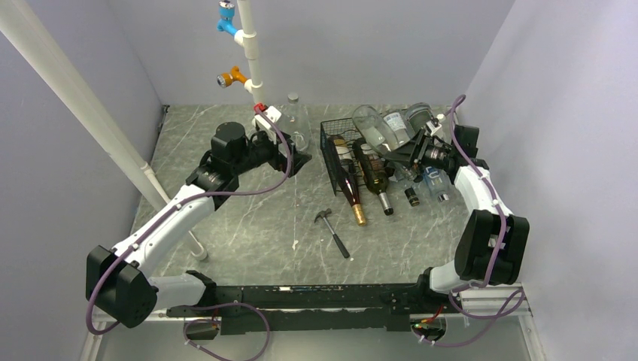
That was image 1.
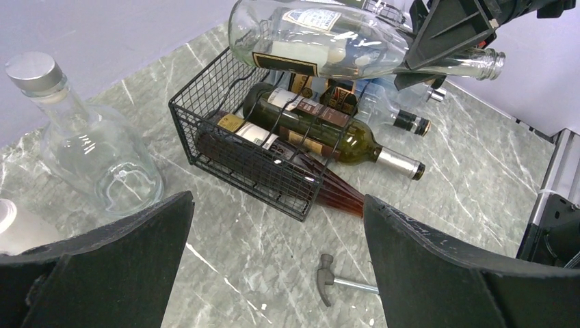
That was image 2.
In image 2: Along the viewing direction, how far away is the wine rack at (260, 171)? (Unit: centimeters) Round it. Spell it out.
Forty-one centimetres

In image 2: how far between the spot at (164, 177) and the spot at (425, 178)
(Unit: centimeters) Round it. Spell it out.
Forty-three centimetres

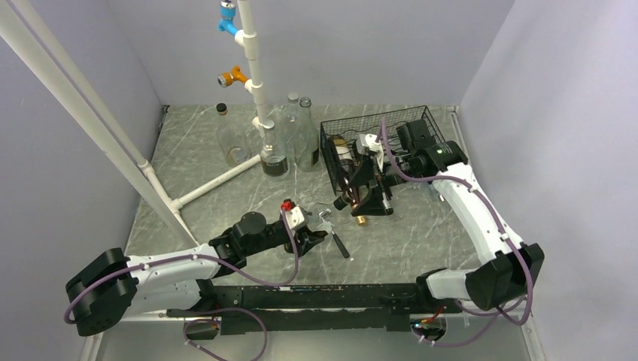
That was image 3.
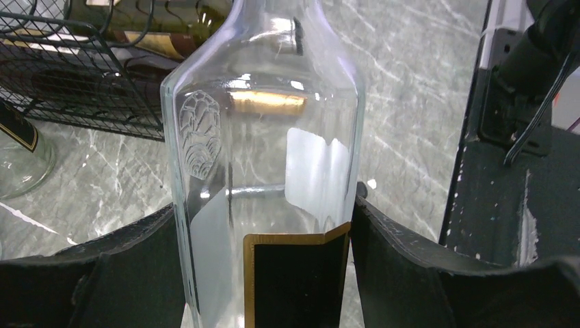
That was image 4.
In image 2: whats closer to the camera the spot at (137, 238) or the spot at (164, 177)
The spot at (137, 238)

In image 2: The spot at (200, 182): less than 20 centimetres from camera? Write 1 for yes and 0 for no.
0

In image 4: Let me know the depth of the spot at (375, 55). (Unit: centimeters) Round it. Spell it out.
Thirty-nine centimetres

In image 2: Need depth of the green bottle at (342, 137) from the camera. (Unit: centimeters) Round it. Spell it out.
Forty-four centimetres

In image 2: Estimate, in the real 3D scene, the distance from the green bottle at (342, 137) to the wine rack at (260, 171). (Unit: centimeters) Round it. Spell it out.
Thirteen centimetres

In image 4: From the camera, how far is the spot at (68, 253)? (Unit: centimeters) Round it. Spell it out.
Seven centimetres

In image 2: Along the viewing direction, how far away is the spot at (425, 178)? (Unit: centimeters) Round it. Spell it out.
Fifty-one centimetres

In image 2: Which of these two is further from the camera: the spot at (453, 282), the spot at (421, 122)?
The spot at (421, 122)

